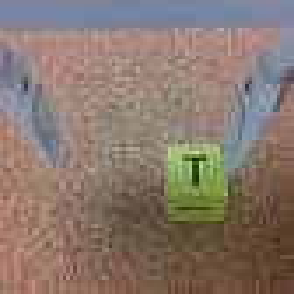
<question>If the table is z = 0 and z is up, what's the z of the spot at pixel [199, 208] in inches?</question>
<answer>0.7 inches.</answer>
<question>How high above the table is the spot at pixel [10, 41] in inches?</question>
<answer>0.0 inches.</answer>
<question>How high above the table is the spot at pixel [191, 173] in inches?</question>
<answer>1.3 inches.</answer>
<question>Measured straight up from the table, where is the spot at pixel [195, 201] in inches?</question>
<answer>1.0 inches.</answer>
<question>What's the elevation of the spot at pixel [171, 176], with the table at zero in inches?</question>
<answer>1.3 inches.</answer>
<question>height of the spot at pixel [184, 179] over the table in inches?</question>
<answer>1.3 inches.</answer>
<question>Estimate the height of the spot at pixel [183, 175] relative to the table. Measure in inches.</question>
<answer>1.3 inches.</answer>
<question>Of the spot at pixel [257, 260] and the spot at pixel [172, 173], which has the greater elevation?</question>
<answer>The spot at pixel [172, 173].</answer>
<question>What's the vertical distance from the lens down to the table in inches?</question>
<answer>8.4 inches.</answer>
